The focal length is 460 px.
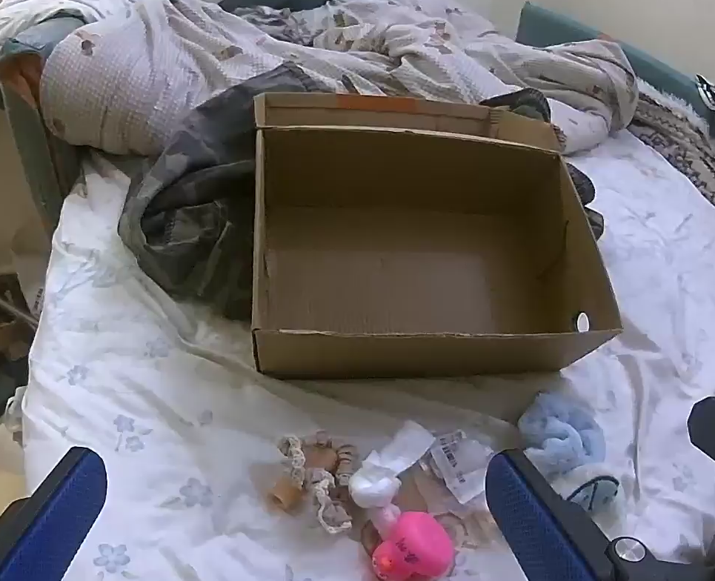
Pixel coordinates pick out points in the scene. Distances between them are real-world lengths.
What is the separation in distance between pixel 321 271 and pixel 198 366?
0.463ft

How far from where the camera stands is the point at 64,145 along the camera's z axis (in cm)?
51.9

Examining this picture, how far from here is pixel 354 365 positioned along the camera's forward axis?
330mm

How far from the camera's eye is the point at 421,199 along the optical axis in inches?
17.88

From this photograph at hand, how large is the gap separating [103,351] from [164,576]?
0.201 m

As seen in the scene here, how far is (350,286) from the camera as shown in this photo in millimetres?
411

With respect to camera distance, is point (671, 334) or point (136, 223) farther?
point (671, 334)

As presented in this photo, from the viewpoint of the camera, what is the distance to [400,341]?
29.2 centimetres

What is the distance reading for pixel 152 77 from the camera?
0.505 m

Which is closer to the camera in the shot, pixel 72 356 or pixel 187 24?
pixel 72 356

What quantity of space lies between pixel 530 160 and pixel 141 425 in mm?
407

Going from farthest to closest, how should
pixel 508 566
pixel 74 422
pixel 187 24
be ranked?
pixel 187 24
pixel 74 422
pixel 508 566

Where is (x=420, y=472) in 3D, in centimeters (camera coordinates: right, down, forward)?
(4.6, 12.4, 29.6)

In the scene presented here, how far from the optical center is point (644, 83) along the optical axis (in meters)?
1.003

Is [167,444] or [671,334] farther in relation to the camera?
[671,334]

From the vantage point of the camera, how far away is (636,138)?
0.988 meters

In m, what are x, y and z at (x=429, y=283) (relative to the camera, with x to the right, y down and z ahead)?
(0.068, -0.007, 0.425)

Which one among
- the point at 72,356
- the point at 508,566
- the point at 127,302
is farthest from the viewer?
the point at 127,302

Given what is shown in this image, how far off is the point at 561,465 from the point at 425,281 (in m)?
0.211

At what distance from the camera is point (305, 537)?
10.12 inches

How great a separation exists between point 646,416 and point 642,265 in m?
0.256

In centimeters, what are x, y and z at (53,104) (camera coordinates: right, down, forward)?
(-37.9, -24.9, 45.7)

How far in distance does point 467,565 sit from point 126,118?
1.944 ft
